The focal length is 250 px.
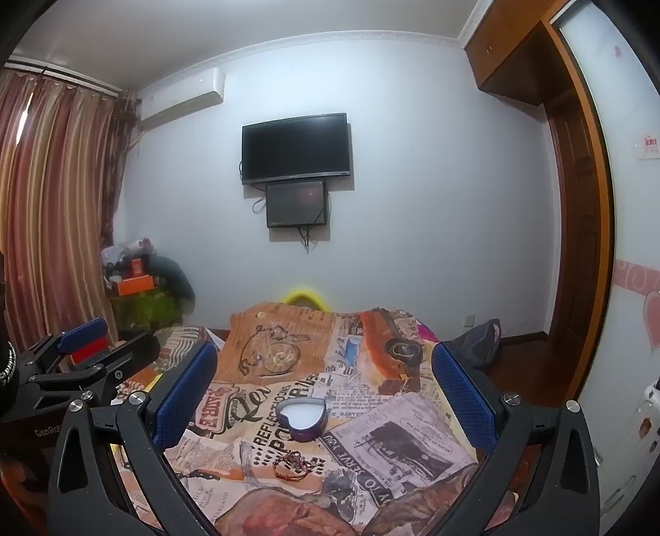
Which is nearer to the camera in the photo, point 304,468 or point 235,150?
point 304,468

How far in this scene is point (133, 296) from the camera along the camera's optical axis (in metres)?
1.408

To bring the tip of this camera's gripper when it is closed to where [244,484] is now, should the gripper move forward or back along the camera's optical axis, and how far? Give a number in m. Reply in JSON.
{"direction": "forward", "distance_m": 0.128}

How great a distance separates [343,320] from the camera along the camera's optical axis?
1074 millimetres

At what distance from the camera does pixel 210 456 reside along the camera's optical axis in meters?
0.324

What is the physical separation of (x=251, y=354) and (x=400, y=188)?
1.337 meters

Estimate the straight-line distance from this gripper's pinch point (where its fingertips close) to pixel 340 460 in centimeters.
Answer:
33.4

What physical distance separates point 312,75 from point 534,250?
7.044 ft

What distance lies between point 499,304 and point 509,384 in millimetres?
646

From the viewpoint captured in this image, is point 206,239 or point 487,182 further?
point 206,239

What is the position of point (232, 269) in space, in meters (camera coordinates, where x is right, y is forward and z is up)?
(-0.651, 1.786, 0.025)

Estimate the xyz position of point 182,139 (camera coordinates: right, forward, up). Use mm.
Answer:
(-1153, 1665, 1106)

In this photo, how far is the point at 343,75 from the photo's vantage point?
143.4 cm

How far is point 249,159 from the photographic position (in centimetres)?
155.4

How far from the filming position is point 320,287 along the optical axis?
1734mm

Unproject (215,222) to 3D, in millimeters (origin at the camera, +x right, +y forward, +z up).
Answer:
(-785, 1741, 372)

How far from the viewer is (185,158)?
1.688m

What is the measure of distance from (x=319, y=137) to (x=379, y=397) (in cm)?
151.0

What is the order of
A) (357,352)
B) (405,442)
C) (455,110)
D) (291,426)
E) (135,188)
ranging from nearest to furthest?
(405,442) < (291,426) < (357,352) < (455,110) < (135,188)

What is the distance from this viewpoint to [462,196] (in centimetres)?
149.4

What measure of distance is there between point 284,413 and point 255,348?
420 millimetres

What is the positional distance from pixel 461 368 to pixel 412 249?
162.2 centimetres

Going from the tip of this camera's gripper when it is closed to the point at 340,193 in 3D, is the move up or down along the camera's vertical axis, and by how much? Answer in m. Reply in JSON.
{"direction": "up", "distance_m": 0.552}

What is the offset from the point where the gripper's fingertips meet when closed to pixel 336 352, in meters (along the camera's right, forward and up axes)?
(0.047, 0.670, -0.223)

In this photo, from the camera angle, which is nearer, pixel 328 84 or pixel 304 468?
pixel 304 468

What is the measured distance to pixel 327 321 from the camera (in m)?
1.061

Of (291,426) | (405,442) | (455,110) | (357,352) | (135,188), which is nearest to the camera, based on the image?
(405,442)
